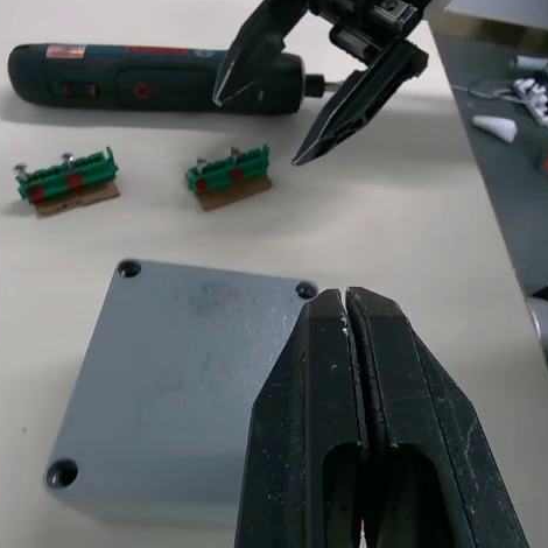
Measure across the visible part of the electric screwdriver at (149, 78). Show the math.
Physical size ≈ 18.2 cm
Opposite edges: (8, 74), (324, 84)
Apparent size = √((324 - 8)² + (84 - 74)²) = 316 px
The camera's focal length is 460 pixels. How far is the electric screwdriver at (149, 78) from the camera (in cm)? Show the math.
Depth = focal length · physical size / apparent size = 460 · 18.2 / 316 = 26.5 cm
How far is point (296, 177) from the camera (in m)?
0.271
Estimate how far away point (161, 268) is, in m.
0.157
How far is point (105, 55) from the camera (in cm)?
25.9
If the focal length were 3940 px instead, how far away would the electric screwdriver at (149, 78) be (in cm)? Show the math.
Depth = focal length · physical size / apparent size = 3940 · 18.2 / 316 = 226.9 cm
